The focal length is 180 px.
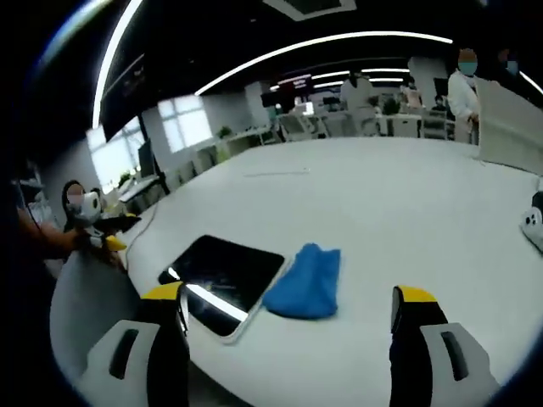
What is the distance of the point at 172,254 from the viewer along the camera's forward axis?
1.145 feet

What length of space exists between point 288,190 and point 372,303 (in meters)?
0.384

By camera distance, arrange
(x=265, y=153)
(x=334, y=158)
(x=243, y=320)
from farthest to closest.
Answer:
1. (x=265, y=153)
2. (x=334, y=158)
3. (x=243, y=320)

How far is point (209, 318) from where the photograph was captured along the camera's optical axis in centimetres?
19.2

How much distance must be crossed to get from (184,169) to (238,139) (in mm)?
1859

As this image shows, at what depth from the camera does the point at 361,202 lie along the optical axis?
36.4cm

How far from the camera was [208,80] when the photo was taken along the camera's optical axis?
4332 mm

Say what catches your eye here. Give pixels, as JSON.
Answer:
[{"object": "glossy dark mirror", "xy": [222, 270]}]

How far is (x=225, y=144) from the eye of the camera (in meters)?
3.940

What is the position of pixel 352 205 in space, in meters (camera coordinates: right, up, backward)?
(0.152, 0.005, -0.361)

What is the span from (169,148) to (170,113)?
109.8cm

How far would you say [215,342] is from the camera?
163mm

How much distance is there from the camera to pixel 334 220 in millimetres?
333

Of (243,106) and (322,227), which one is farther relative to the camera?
(243,106)

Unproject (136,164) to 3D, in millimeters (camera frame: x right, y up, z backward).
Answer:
(-3524, 1047, -3206)

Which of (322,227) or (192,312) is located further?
(322,227)

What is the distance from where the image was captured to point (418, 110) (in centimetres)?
245.1

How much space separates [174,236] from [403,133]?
9.842 feet
